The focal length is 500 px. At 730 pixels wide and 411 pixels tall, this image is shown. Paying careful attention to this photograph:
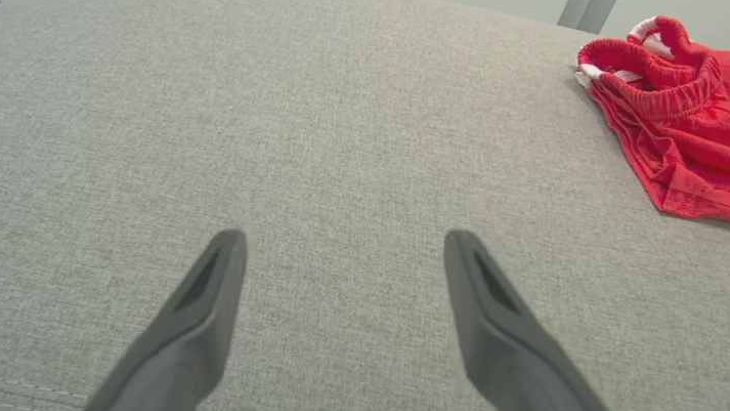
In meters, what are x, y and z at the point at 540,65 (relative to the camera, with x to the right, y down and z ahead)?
(0.136, -0.110, 0.405)

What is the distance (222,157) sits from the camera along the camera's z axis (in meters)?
0.252

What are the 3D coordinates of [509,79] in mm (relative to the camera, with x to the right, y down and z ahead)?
(104, -91, 373)

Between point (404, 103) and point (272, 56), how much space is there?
0.095m

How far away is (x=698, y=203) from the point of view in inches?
11.32

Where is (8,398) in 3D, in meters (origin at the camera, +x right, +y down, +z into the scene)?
(-0.133, 0.072, 0.171)

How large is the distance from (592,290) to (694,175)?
0.101 metres

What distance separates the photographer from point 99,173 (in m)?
0.229

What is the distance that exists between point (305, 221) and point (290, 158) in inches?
1.72

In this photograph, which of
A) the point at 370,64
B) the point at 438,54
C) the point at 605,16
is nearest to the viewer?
the point at 370,64

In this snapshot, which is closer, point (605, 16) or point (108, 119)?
point (108, 119)

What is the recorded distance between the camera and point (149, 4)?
1.226 feet

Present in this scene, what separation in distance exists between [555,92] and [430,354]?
0.242m

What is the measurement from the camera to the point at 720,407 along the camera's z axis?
8.69 inches

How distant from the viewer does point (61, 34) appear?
12.58 inches

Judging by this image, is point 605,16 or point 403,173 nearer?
point 403,173

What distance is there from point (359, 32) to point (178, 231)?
23.8 centimetres

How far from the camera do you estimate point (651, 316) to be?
0.241 meters

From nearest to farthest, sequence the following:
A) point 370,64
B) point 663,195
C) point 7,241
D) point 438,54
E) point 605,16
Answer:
point 7,241, point 663,195, point 370,64, point 438,54, point 605,16

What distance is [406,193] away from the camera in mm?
261

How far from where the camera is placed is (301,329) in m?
0.203

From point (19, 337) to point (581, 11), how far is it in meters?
0.879
